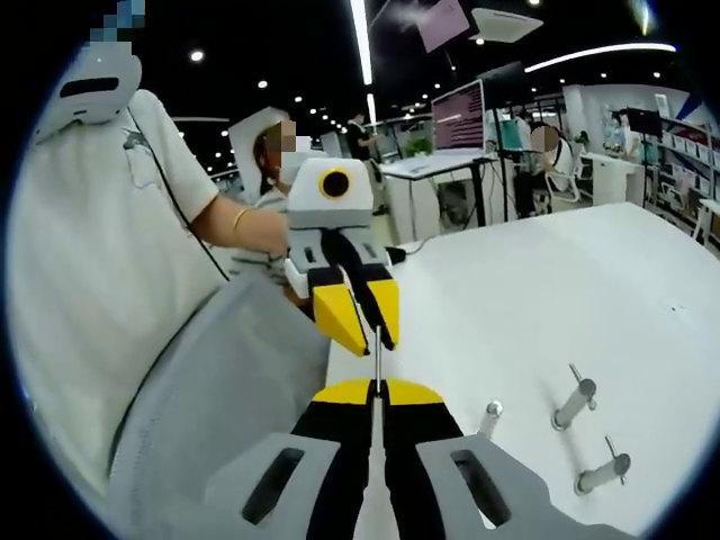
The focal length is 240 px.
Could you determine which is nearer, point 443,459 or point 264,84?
point 443,459

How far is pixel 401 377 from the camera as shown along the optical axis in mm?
258

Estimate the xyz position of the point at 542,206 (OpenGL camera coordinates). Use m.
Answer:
(1.611, 0.639, -1.768)

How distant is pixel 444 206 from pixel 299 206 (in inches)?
87.91

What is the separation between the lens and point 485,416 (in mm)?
148

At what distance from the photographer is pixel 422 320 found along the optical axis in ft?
1.107

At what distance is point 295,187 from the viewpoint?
7.19 inches

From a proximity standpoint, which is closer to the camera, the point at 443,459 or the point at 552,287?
the point at 443,459

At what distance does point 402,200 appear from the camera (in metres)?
1.996

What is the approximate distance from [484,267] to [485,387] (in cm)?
25.7

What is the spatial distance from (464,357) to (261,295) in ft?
0.865

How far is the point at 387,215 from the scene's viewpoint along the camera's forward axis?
3.443 meters

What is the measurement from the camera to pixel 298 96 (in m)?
3.361

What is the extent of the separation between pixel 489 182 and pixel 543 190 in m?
0.576

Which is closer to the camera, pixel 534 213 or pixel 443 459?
pixel 443 459

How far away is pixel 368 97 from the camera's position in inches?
158.71

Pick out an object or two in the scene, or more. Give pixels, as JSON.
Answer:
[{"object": "thin cotter pin", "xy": [378, 362]}]

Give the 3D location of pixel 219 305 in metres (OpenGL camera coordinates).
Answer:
(-0.173, -0.036, -0.229)
